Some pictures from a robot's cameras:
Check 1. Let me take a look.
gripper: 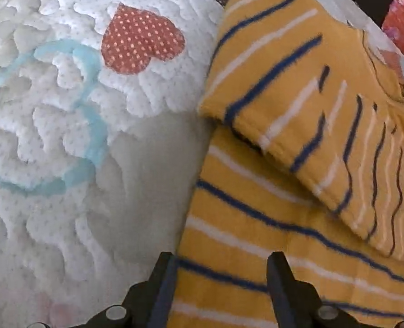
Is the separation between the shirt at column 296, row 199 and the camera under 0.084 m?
Nope.
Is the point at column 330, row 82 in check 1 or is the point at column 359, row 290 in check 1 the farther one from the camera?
The point at column 330, row 82 in check 1.
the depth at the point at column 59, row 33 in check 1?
0.143 m.
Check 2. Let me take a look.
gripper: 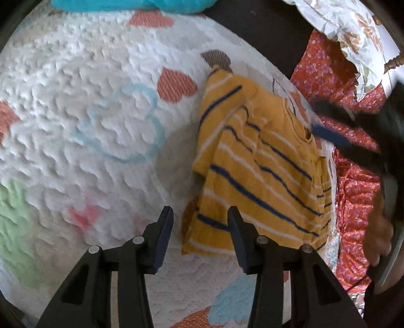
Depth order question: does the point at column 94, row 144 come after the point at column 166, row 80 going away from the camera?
Nope.
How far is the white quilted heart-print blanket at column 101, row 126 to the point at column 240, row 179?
0.140 m.
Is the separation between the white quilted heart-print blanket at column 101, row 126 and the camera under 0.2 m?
Yep.
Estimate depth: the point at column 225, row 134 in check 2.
0.141 m.
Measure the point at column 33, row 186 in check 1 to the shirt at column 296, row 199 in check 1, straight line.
0.150 m.
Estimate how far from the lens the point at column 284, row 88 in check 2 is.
0.349 m.
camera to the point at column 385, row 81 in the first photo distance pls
0.283 m.
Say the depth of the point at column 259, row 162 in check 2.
0.161 m.
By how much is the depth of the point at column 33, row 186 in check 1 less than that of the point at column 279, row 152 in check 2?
0.068 m.
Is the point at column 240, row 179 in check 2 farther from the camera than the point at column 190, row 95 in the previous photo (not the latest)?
Nope.
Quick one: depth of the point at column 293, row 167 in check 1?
0.149 m.
